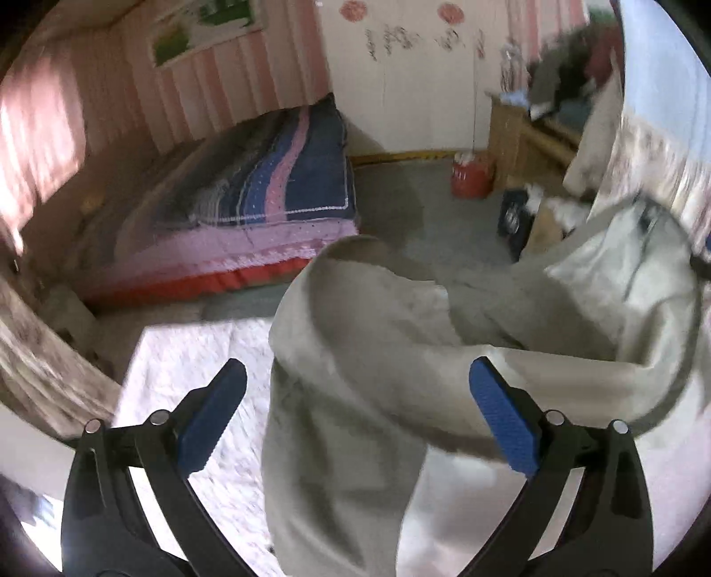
Say the depth of the surface at (568, 161). Answer in cm. A rough figure will do. Spell it out.
eighty-nine centimetres
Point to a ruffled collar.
no ruffled collar in this image
If you measured straight from the surface at (370, 227) to the surface at (137, 152) with a ruler, what would you get in cm? A rough figure will do. Spell it out.
two hundred seventy centimetres
